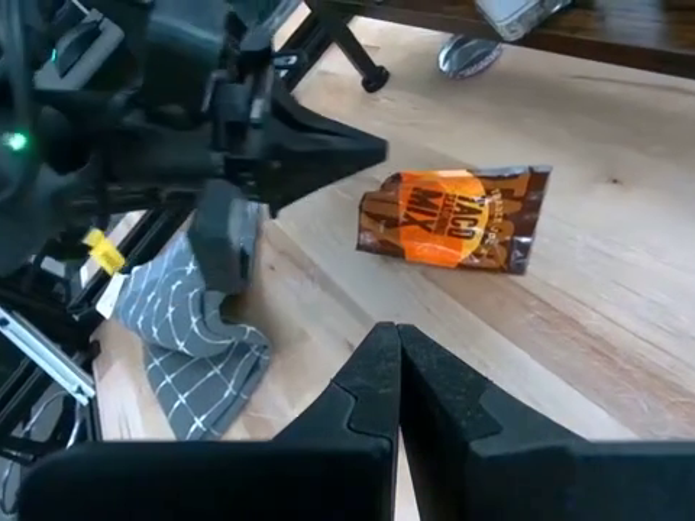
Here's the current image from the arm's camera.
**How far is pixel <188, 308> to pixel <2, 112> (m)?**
around 0.193 meters

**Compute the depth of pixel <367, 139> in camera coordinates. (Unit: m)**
around 0.280 meters

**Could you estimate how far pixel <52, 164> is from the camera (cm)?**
around 21.4 centimeters

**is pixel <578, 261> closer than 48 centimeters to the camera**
yes

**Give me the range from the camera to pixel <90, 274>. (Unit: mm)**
around 690 millimeters

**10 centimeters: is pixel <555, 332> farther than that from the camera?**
yes

